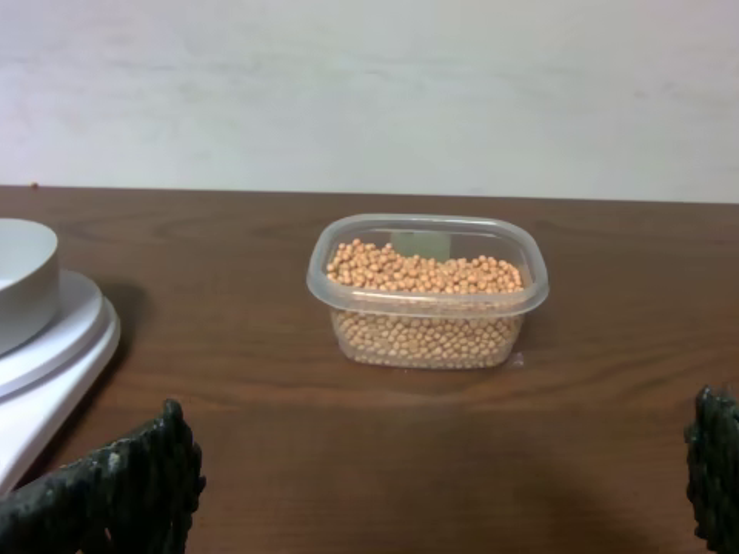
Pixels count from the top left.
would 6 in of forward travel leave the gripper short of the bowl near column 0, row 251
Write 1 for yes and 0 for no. 1
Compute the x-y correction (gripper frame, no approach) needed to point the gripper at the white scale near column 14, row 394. left by 9.4 in, then down by 4.3 in
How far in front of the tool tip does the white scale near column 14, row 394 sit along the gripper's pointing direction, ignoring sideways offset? 6.1 in
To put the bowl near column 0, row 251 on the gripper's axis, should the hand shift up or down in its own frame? down
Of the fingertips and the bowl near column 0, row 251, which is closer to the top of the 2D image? the bowl near column 0, row 251
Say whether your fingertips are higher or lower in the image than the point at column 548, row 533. higher
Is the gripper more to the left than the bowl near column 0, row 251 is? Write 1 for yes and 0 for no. 0
